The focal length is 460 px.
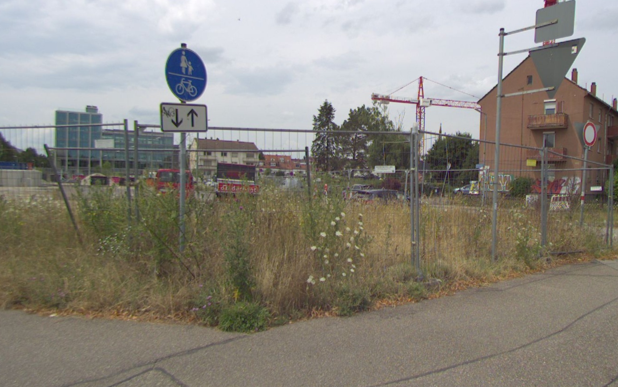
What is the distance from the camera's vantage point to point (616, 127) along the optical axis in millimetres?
43077

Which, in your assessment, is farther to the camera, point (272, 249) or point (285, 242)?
point (285, 242)

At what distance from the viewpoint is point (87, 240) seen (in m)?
7.10

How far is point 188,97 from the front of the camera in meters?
5.73

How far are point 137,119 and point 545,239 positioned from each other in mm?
6663

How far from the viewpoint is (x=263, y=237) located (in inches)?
222

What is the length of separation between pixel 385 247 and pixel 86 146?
4139mm

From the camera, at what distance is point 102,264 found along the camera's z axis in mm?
5815

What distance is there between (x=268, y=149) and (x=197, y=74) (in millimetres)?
1231

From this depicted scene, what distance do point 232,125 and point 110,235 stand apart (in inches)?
81.8

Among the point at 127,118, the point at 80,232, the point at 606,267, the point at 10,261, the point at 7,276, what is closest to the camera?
the point at 7,276

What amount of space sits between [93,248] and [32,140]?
60.9 inches

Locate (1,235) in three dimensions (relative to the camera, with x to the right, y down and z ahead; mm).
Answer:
(-4045, 532, 6547)

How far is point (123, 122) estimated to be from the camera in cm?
580

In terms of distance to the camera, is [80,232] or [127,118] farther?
[80,232]

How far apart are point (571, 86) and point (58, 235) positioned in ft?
136

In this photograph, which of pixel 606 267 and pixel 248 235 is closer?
pixel 248 235

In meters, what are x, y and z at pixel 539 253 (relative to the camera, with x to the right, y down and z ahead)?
(3.97, 0.99, 7.65)

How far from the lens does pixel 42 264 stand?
596 cm

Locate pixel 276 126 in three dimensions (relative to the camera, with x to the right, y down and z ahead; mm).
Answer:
(-386, -797, 5768)

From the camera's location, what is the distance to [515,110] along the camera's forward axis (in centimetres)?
4131

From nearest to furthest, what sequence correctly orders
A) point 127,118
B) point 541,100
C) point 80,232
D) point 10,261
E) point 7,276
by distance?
point 7,276 < point 127,118 < point 10,261 < point 80,232 < point 541,100

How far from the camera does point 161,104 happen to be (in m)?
5.44
